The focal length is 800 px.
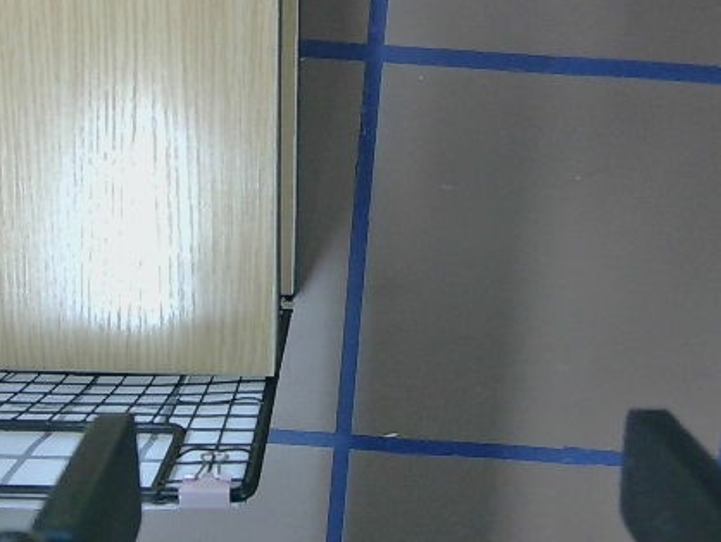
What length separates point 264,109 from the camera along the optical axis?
39.9 cm

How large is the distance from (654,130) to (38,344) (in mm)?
365

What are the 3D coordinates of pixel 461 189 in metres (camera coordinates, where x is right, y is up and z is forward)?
(0.059, 0.048, 0.475)

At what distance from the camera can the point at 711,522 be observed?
115 mm

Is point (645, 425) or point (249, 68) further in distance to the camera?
point (249, 68)

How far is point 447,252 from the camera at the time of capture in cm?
48.0

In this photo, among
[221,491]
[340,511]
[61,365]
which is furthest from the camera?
[340,511]

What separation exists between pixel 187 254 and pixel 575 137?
0.771 feet

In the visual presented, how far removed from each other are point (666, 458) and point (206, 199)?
0.309 meters

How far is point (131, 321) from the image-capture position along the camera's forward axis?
16.19 inches

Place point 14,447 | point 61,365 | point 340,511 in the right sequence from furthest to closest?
point 340,511, point 61,365, point 14,447

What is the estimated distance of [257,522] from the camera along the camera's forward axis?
498 millimetres

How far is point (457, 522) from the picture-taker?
50.5 centimetres

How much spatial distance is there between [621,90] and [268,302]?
0.785ft

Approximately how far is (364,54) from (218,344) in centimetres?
18.5

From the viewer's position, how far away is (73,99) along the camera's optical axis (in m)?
0.387

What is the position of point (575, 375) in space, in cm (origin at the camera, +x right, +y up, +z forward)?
(12.9, -6.3, 49.5)

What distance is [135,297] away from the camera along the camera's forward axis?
409mm

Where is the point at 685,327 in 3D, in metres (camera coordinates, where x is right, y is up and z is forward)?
(0.194, -0.033, 0.493)

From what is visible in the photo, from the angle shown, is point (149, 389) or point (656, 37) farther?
point (656, 37)

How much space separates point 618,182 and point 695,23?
0.327 feet

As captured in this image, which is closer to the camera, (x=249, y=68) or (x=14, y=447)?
(x=14, y=447)

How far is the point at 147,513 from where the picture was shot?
492 millimetres
